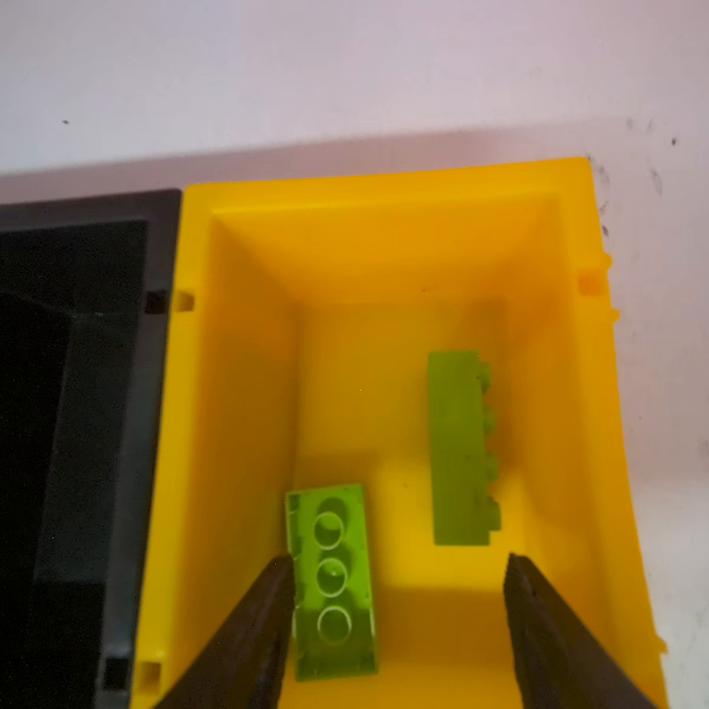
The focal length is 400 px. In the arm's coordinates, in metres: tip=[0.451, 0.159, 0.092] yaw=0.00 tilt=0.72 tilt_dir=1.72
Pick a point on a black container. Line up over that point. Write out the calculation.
Black container: at (8, 306)
Going straight down, the gripper lands at: (412, 526)
Error right in the picture ≈ -0.172 m
Error up in the picture ≈ 0.088 m
Picture right, in the arm's axes = (cos(yaw), sin(yaw)) = (cos(0.00), sin(0.00)) = (1.000, 0.000)
Picture up, in the arm's axes = (-sin(yaw), cos(yaw)) = (0.000, 1.000)
Move = error right × picture right + error up × picture up = -0.172 × (1.000, 0.000) + 0.088 × (0.000, 1.000) = (-0.172, 0.088) m
Target = tip + move = (0.451, 0.159) + (-0.172, 0.088) = (0.279, 0.247) m
Distance to move = √((-0.172)² + 0.088²) = 0.193 m
Already lined up (within 0.02 m)? 0.193 ≥ 0.02, so no
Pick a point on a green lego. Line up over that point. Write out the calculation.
Green lego: at (465, 468)
Going straight down, the gripper lands at: (412, 526)
Error right in the picture ≈ 0.021 m
Error up in the picture ≈ 0.023 m
Picture right, in the arm's axes = (cos(yaw), sin(yaw)) = (cos(0.00), sin(0.00)) = (1.000, 0.000)
Picture up, in the arm's axes = (-sin(yaw), cos(yaw)) = (0.000, 1.000)
Move = error right × picture right + error up × picture up = 0.021 × (1.000, 0.000) + 0.023 × (0.000, 1.000) = (0.021, 0.023) m
Target = tip + move = (0.451, 0.159) + (0.021, 0.023) = (0.472, 0.182) m
Distance to move = √(0.021² + 0.023²) = 0.031 m
Already lined up (within 0.02 m)? 0.031 ≥ 0.02, so no
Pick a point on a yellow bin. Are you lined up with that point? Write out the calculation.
Yellow bin: at (335, 276)
Going straight down, the gripper lands at: (412, 526)
Error right in the picture ≈ -0.026 m
Error up in the picture ≈ 0.092 m
Picture right, in the arm's axes = (cos(yaw), sin(yaw)) = (cos(0.00), sin(0.00)) = (1.000, 0.000)
Picture up, in the arm's axes = (-sin(yaw), cos(yaw)) = (0.000, 1.000)
Move = error right × picture right + error up × picture up = -0.026 × (1.000, 0.000) + 0.092 × (0.000, 1.000) = (-0.026, 0.092) m
Target = tip + move = (0.451, 0.159) + (-0.026, 0.092) = (0.425, 0.251) m
Distance to move = √((-0.026)² + 0.092²) = 0.096 m
Lined up (within 0.02 m)? 0.096 ≥ 0.02, so no
